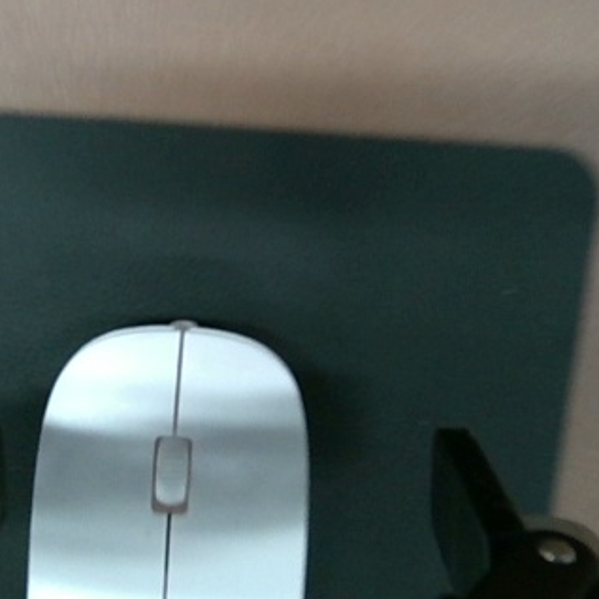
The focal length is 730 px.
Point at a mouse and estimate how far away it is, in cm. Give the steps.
Pixel: (168, 526)
Endpoints: (34, 479), (307, 479)
Apparent size = 307 - 34 = 273 px
True size ≈ 5.7 cm
Distance from the camera = focal length * true size / apparent size = 730 * 5.7 / 273 = 15.2 cm
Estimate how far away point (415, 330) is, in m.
0.17
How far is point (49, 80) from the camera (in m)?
0.15
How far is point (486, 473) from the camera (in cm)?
13.2
